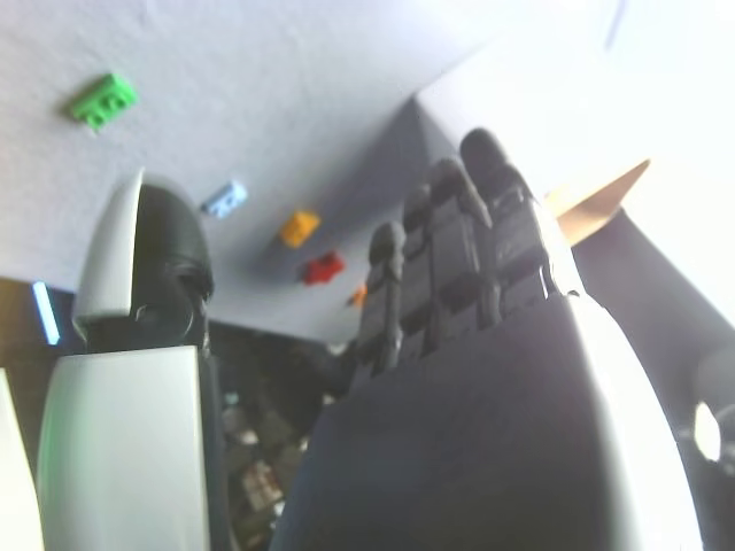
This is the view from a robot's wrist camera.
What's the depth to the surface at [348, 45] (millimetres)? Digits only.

269

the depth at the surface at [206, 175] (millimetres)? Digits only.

299

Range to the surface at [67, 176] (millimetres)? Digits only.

241

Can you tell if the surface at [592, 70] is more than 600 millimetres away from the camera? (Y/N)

N

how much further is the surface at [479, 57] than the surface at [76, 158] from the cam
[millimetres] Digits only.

99

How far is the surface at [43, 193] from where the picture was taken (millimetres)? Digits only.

241

